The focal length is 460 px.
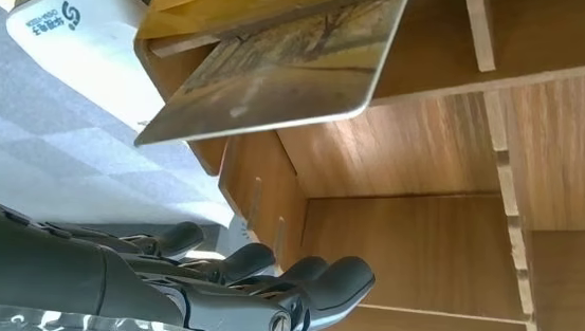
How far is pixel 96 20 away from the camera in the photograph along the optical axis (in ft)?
0.626

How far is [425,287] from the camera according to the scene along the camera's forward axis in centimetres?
19.2

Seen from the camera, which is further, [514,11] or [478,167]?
[478,167]

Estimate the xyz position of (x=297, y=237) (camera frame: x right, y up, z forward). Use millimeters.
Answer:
(2, -35, 225)

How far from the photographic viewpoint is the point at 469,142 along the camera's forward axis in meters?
0.186

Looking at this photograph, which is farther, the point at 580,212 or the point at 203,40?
the point at 580,212

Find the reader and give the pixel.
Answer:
[80,23]

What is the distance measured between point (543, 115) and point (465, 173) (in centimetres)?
3.9

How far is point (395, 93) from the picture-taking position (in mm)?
124

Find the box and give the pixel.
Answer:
(438,167)

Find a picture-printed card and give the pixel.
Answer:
(281, 71)

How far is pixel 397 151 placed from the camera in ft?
0.654

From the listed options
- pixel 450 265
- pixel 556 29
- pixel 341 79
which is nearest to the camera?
pixel 341 79

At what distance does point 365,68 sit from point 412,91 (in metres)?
0.044

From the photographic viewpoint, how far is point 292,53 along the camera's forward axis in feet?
0.329

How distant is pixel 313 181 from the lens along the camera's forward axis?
22.8 centimetres

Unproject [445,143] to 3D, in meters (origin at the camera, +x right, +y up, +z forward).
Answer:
(0.061, 0.009, 0.189)

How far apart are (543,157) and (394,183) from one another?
59mm

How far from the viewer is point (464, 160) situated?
7.58 inches

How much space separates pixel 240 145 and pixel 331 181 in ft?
0.186
